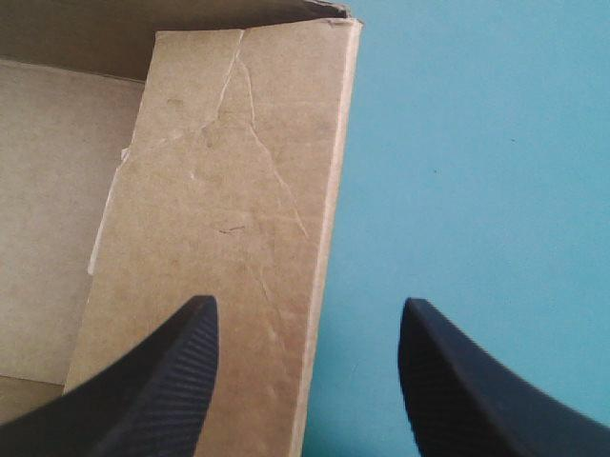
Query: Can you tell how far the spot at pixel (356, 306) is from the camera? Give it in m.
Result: 0.268 m
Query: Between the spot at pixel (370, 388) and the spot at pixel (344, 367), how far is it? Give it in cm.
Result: 1.8 cm
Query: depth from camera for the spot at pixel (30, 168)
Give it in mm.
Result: 272 mm
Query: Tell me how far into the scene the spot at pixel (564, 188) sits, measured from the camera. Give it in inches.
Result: 11.4 in
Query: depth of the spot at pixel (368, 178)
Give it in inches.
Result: 11.3 in
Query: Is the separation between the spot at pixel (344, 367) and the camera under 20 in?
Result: Yes
